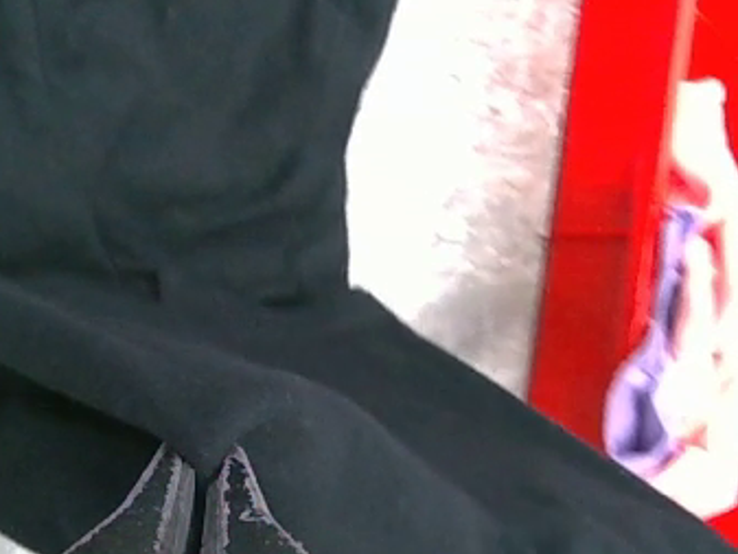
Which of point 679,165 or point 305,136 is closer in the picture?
point 305,136

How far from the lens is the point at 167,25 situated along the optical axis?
347 millimetres

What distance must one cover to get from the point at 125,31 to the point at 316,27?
9.2 centimetres

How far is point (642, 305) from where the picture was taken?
0.51m

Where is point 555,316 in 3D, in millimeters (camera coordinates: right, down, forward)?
(117, 26, 568)

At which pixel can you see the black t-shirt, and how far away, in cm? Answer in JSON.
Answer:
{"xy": [117, 114], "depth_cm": 32.8}

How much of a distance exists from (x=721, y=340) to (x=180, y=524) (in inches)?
19.58

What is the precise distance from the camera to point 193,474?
123 millimetres

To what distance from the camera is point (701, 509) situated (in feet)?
1.78

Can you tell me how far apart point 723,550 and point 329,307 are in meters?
0.19

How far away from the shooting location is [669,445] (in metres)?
0.49

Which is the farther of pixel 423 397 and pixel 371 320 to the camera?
pixel 371 320

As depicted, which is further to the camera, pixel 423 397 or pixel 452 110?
pixel 452 110

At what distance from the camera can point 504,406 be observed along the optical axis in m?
0.33

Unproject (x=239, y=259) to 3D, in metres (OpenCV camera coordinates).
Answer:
(-0.056, -0.007, 0.371)

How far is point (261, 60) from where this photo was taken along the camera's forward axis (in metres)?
0.38

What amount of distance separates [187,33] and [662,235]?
11.82 inches

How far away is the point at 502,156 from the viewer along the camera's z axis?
54.0 centimetres
